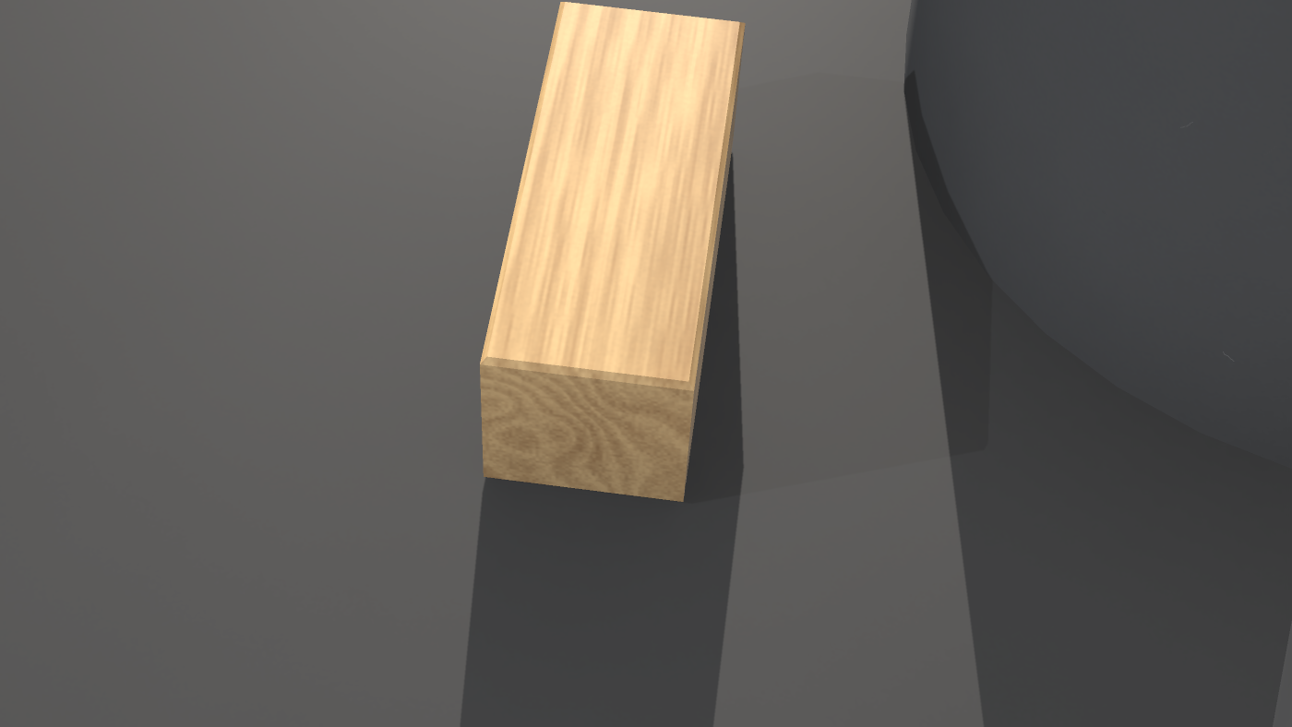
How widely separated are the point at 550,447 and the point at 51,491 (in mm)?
73

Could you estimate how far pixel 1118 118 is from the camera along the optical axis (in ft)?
0.951

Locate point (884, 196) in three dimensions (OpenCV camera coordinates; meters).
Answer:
(0.039, -0.028, 0.347)

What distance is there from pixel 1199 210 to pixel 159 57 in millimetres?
177

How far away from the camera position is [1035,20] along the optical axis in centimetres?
29.6

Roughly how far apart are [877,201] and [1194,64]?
81 mm

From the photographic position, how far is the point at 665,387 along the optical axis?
0.286 m

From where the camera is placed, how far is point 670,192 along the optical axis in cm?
30.7

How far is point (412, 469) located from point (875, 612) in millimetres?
71

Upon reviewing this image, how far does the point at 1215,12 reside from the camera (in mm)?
265

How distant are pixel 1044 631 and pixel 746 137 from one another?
103 mm

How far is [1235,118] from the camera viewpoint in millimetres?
274

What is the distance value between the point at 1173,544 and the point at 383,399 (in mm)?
119

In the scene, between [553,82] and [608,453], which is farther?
[553,82]

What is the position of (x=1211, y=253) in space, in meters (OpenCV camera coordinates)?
(0.079, -0.015, 0.293)

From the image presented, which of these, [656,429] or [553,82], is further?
[553,82]

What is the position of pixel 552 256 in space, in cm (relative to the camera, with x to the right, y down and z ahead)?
(-1.3, -1.5, 29.8)

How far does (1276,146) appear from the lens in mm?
273

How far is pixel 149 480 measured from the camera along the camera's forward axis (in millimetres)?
306

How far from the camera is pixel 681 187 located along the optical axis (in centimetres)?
30.8
